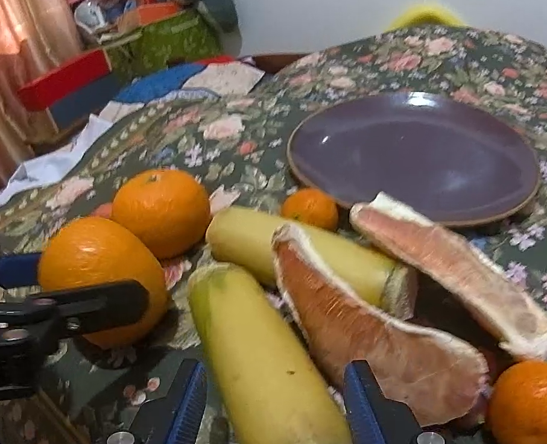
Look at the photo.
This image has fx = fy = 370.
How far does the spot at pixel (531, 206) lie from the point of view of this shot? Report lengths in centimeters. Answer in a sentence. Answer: The spot at pixel (531, 206) sits about 21.2 cm away.
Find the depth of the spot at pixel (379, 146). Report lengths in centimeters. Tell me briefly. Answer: Maybe 28.9 cm.
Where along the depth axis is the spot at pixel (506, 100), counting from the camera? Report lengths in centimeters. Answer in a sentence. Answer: The camera is 43.7 cm from the spot at pixel (506, 100).
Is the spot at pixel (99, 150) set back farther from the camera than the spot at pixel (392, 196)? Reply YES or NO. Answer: YES
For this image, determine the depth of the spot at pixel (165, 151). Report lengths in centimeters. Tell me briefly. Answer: Roughly 32.5 cm from the viewpoint.
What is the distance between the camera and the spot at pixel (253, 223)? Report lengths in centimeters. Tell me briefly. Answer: Depth: 19.1 cm.
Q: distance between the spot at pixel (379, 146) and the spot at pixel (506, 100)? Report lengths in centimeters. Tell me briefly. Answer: Roughly 31.0 cm.
